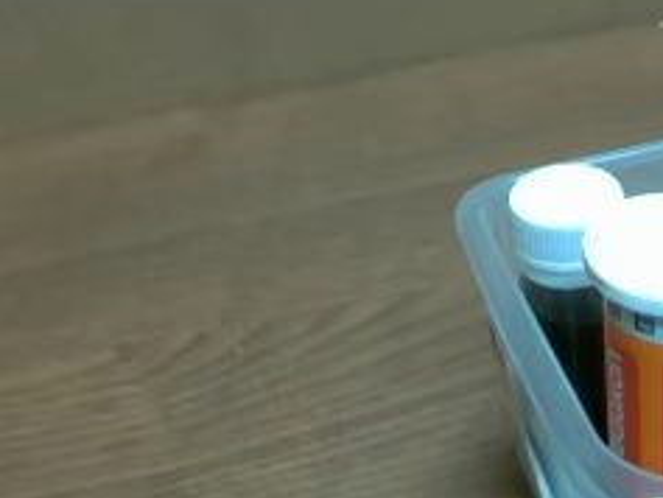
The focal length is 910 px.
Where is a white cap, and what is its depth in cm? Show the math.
Position in the image: (563, 197)
Opposite edges: (534, 278), (578, 163)
Span in pixels = sqrt((578 - 534)^2 + (278 - 163)^2) = 123 px
Physical span: about 3.4 cm
Depth = focal length * physical span / span in pixels = 910 * 3.4 / 123 = 25.2 cm
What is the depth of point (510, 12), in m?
0.610
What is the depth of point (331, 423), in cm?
34.3
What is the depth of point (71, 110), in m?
0.621
